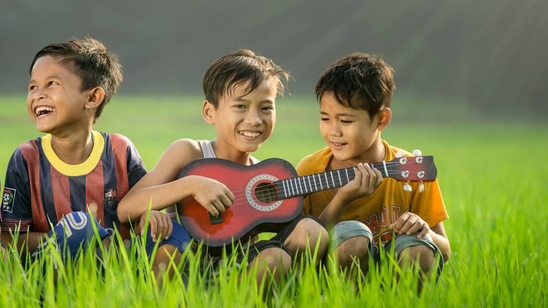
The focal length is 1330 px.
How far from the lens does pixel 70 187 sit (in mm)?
6219

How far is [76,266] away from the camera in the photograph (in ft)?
17.4

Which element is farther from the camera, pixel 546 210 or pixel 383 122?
pixel 546 210

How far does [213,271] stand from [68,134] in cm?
129

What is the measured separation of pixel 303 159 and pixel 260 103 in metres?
0.51

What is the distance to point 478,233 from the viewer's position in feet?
29.0

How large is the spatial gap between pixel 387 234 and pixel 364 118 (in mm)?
561

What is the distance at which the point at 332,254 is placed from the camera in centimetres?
563

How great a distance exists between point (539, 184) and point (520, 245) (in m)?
7.58

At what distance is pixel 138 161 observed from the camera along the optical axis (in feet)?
21.7

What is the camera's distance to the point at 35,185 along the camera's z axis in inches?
244

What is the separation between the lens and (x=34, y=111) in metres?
6.19

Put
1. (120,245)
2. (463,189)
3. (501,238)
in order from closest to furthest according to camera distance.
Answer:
(120,245) < (501,238) < (463,189)

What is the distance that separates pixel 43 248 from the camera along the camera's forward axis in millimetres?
5293

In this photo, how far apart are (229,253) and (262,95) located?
2.82ft

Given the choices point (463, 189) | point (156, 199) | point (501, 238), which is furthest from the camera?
point (463, 189)

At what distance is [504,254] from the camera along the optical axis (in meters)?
5.85

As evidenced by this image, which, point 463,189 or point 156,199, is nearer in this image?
point 156,199

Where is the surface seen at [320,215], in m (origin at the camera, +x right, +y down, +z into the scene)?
(0.22, 0.29, 6.22)

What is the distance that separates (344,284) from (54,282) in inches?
58.2

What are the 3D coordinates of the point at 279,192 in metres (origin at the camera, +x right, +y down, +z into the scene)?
(0.02, 0.17, 6.06)

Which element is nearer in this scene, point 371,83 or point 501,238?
point 371,83

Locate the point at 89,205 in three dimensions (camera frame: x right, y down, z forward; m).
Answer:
(-0.87, 0.24, 6.26)
